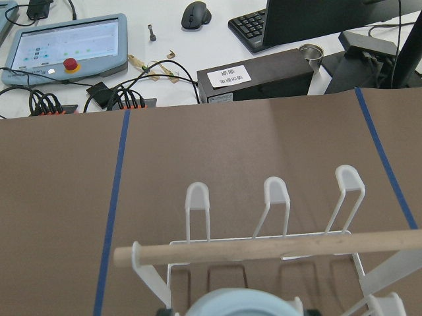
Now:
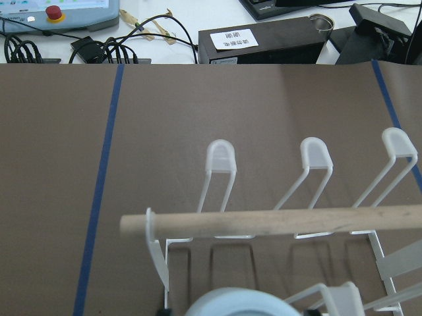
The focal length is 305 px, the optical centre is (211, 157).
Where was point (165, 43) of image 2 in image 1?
[169, 82]
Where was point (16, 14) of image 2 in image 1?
[38, 68]
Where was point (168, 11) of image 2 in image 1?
[171, 52]
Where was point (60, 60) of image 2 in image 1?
[77, 106]
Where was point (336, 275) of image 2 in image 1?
[321, 294]
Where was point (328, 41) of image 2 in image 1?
[321, 67]
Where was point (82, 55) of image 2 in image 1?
[96, 100]
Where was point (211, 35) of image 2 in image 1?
[208, 74]
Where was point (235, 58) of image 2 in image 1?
[231, 94]
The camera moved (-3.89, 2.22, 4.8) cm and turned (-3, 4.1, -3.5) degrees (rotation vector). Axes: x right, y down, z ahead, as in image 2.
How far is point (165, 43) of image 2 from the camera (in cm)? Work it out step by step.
In image 1: (169, 82)
Lens distortion: small
With the camera's turn undone = (169, 82) rotated by (3, -4.1, 3.5) degrees = (151, 61)
Shift in y = 61 - 43 = 18 px
Pixels from centre = 61 - 157 = -96 px
Depth = (focal length * move down - pixels from centre * move ahead) / shift = (305 * 2.22 - (-96) * 4.8) / 18 = (677.1 - (-460.8)) / 18 = 1137.9 / 18 = 63.2 cm
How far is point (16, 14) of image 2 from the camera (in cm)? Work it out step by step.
In image 1: (38, 68)
Lens distortion: small
With the camera's turn undone = (38, 68) rotated by (3, -4.1, 3.5) degrees = (11, 34)
Shift in y = 34 - 14 = 20 px
Pixels from centre = 34 - 157 = -123 px
Depth = (focal length * move down - pixels from centre * move ahead) / shift = (305 * 2.22 - (-123) * 4.8) / 20 = (677.1 - (-590.4)) / 20 = 1267.5 / 20 = 63.4 cm
